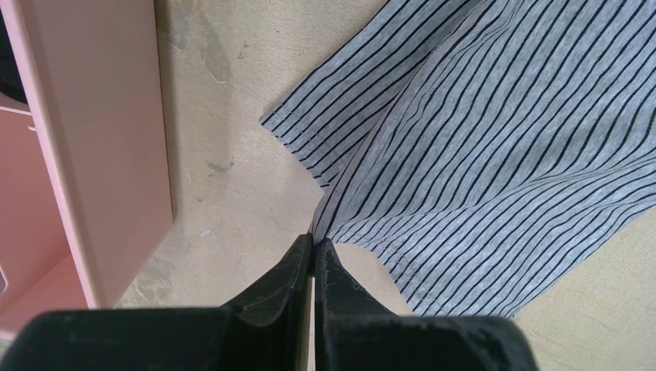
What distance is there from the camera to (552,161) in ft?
0.521

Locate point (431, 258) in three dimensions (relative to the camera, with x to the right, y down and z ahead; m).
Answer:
(0.060, 0.044, 0.203)

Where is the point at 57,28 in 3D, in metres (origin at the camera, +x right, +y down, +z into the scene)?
(-0.088, -0.051, 0.106)

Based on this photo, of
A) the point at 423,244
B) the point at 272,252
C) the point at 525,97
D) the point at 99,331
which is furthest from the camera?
the point at 272,252

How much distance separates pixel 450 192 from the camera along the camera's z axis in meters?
0.171

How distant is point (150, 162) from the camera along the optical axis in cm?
17.9

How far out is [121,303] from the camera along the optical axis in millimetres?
276

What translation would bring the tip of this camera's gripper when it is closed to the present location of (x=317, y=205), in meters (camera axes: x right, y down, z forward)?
(-0.002, -0.013, 0.060)

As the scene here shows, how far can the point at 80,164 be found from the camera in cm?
12.5

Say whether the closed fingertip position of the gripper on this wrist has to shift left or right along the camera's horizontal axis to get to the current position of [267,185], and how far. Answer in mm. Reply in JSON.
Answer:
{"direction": "left", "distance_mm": 33}

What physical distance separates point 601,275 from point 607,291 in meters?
0.016

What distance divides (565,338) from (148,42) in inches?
12.89

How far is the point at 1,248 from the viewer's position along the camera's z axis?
16.5 cm

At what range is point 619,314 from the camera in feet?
0.743

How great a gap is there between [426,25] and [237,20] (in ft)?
0.297

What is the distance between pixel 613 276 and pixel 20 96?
0.324 m

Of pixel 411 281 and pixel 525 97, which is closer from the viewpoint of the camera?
pixel 525 97

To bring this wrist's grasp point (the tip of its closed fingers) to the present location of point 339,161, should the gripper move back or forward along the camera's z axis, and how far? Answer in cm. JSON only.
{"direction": "forward", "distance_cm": 3.8}

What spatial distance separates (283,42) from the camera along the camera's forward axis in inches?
6.49

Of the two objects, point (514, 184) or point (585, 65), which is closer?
point (585, 65)

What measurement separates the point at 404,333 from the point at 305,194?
0.176 m

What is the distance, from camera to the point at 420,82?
152mm

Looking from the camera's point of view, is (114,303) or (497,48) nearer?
(497,48)

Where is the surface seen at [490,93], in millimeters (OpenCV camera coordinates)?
(71, -42, 149)

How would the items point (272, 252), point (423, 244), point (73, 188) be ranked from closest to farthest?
point (73, 188) < point (423, 244) < point (272, 252)

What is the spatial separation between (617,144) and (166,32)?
0.224 m

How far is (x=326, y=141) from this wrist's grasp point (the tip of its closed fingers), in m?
0.060
